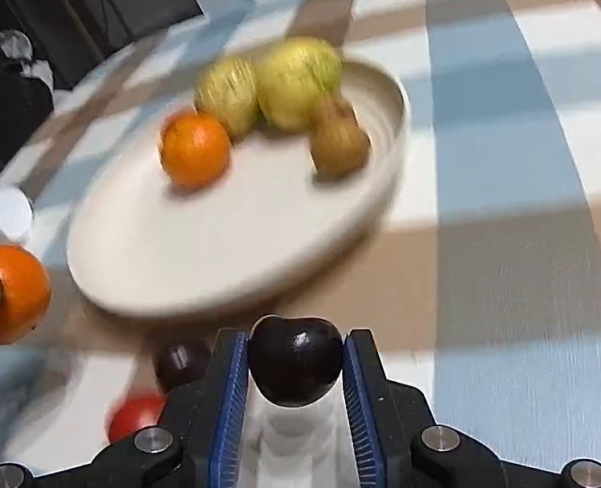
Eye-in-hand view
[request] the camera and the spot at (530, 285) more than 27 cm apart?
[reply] no
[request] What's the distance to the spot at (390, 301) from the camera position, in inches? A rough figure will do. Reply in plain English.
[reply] Looking through the camera, the spot at (390, 301) is about 7 in away.
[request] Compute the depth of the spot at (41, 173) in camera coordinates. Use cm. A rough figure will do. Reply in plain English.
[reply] In this image, the depth of the spot at (41, 173) is roughly 43 cm.
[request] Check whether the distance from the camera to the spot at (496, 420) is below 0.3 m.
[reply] yes
